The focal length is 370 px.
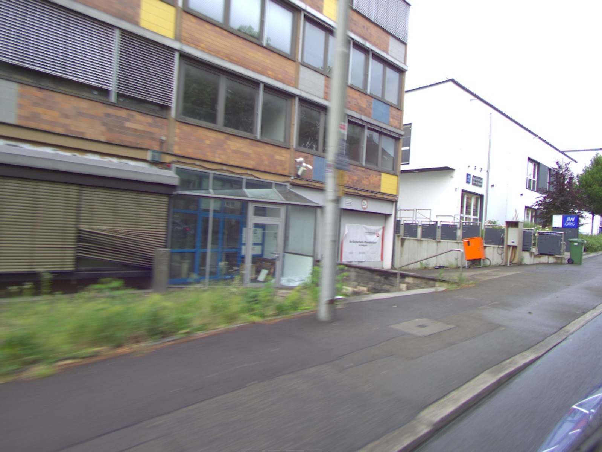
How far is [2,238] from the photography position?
8.12m

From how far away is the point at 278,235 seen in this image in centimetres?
1253

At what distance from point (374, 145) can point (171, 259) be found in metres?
13.4

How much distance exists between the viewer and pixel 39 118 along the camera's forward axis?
8.89 meters

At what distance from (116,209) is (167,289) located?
2.67 meters

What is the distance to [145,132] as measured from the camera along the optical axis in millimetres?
10682

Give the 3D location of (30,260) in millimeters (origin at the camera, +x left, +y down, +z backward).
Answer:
(6324, 780, -8470)

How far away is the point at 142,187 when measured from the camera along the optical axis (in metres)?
10.1

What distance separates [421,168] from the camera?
24987mm

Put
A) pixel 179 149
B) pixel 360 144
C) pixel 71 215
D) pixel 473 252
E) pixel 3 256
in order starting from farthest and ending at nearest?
pixel 360 144, pixel 473 252, pixel 179 149, pixel 71 215, pixel 3 256

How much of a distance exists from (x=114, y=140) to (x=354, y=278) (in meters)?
8.01

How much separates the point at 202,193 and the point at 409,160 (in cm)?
1749

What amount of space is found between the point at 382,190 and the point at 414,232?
8.73ft

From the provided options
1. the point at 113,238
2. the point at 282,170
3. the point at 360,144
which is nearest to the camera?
the point at 113,238

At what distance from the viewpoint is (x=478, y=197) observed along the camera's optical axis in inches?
1099

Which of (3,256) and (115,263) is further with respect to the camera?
(115,263)

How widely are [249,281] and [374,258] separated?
26.5 feet

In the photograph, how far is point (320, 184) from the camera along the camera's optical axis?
1558 cm

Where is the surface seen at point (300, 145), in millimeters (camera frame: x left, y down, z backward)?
(52, -4144, -20101)

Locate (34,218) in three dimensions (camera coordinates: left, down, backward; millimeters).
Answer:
(6242, -163, -8484)

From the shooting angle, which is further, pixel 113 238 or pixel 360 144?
pixel 360 144

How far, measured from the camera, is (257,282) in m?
13.1

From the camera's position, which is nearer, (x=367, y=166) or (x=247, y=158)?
(x=247, y=158)
